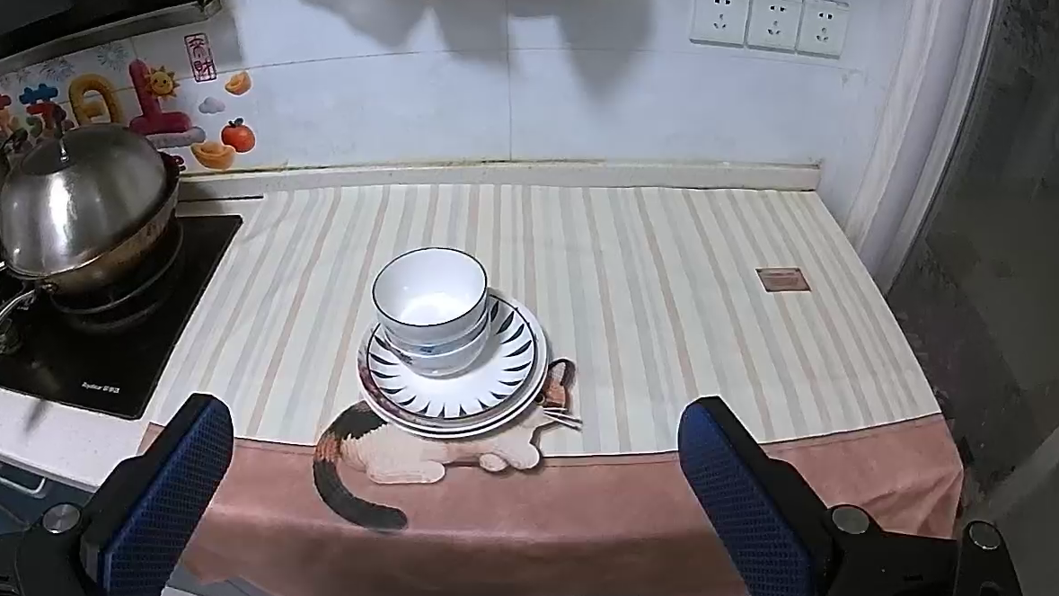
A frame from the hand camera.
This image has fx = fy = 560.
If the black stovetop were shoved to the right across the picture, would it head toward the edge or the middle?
the middle
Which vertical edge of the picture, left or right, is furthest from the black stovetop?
right
